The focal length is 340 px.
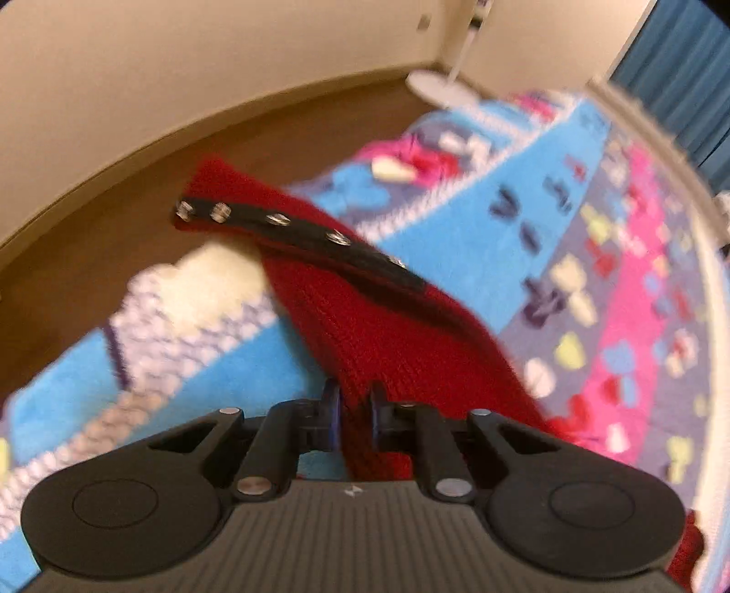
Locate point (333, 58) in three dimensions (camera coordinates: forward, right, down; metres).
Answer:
(1.037, -0.083, -0.934)

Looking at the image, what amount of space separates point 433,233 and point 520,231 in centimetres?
9.7

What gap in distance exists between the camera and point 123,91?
1.936 ft

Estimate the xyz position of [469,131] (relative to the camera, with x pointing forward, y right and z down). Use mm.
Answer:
(326, 126, -193)

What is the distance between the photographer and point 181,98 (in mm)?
753

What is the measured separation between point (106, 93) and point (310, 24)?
0.681 m

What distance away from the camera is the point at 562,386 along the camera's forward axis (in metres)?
0.214

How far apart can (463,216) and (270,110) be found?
1070 mm

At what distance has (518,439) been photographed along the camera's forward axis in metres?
0.080

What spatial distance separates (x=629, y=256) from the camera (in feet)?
1.089

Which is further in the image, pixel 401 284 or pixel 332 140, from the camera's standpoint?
pixel 332 140

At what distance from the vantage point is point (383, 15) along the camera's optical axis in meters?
0.972

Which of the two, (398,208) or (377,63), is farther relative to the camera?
(377,63)

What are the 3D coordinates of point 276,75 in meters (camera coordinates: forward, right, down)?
(0.936, -0.267, -0.776)

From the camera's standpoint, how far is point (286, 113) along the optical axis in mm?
1048

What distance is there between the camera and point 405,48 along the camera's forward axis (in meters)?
1.223

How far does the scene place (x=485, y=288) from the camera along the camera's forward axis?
0.230 m

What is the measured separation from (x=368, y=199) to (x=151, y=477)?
219mm

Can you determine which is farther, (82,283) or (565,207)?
(82,283)

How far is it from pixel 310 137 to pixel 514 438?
1.117 metres

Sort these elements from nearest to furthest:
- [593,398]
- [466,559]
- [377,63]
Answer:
[466,559], [593,398], [377,63]

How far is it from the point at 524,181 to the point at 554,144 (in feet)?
0.558

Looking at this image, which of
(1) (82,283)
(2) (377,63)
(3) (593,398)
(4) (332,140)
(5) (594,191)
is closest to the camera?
(3) (593,398)
